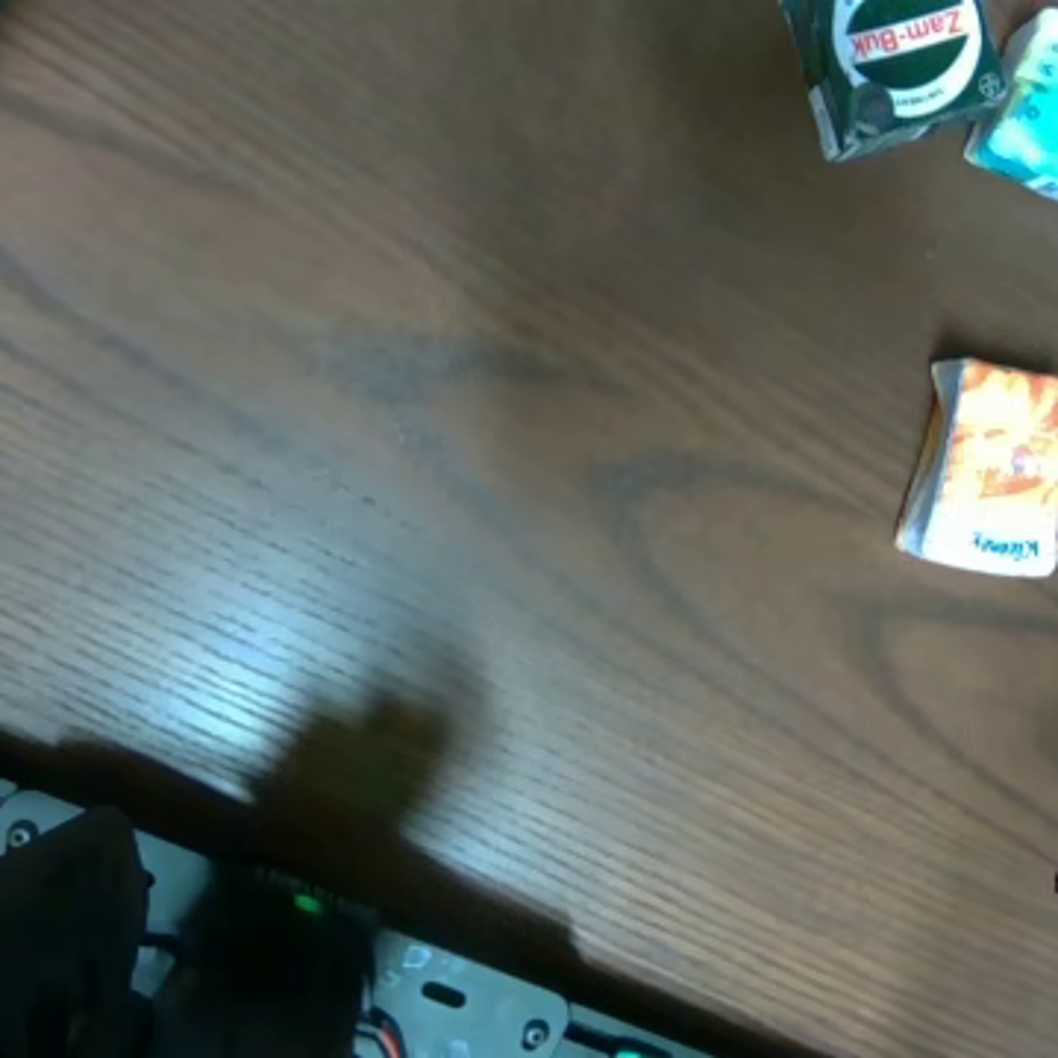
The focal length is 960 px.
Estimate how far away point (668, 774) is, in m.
0.359
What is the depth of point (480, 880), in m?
0.352
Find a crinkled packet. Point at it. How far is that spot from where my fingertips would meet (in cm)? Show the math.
Where the fingertips would meet: at (585, 869), depth ~ 9.5 cm
Crinkled packet: at (1009, 412), depth ~ 33.3 cm
Ahead = object depth - fingertip depth = 33.3 - 9.5 = 23.8 cm
Right of the fingertips ~ 14.6 cm
Down from the fingertips ~ -7.5 cm
Straight-line distance = sqrt(ahead**2 + right**2 + down**2) = sqrt(23.8**2 + 14.6**2 + (-7.5)**2) = 28.9 cm
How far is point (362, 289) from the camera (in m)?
0.330
